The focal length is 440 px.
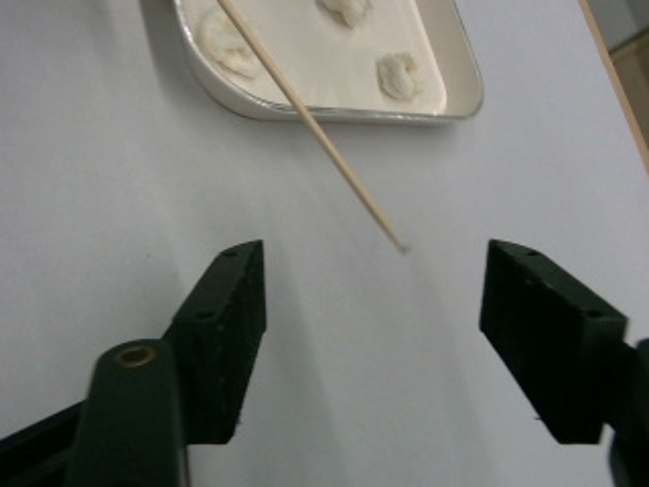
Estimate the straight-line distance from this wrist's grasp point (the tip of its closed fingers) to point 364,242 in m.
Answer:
0.060

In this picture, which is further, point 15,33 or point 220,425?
point 15,33

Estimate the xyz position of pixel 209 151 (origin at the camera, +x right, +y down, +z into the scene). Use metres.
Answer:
(-0.038, -0.031, 0.147)

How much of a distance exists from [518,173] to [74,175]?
0.220m

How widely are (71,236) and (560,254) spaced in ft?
0.787

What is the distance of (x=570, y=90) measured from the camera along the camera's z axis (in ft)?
1.057

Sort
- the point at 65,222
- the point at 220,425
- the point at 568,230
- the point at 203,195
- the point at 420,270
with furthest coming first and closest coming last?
the point at 568,230
the point at 420,270
the point at 203,195
the point at 65,222
the point at 220,425

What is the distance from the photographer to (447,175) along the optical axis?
8.35 inches

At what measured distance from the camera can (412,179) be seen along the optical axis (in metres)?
0.197

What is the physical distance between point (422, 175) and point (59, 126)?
0.142m

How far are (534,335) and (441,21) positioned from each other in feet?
0.654

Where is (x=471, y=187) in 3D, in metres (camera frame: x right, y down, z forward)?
(0.074, -0.028, 0.220)

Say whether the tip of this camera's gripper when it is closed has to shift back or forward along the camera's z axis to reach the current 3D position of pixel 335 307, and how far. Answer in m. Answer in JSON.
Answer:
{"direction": "forward", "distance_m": 0.043}

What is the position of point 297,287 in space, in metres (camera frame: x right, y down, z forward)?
(-0.009, 0.015, 0.150)

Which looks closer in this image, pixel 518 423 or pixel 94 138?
pixel 94 138

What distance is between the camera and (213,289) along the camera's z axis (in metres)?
0.078

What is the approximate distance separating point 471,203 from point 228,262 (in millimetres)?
158

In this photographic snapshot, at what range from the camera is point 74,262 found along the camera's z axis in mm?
116

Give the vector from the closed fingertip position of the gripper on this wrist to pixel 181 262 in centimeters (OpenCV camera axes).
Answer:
(-5.4, -0.1, 1.9)

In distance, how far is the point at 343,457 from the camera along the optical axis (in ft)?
0.460

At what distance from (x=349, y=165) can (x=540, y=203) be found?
0.136 m

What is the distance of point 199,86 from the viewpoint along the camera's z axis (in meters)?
0.152

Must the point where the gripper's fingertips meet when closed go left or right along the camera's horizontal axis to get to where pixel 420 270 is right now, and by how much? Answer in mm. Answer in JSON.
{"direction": "right", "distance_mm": 29}

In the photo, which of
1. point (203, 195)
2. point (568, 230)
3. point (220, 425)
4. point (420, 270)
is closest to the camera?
point (220, 425)

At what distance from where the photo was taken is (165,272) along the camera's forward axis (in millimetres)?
128

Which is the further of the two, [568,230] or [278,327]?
[568,230]

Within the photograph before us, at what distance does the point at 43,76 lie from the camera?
12.6 centimetres
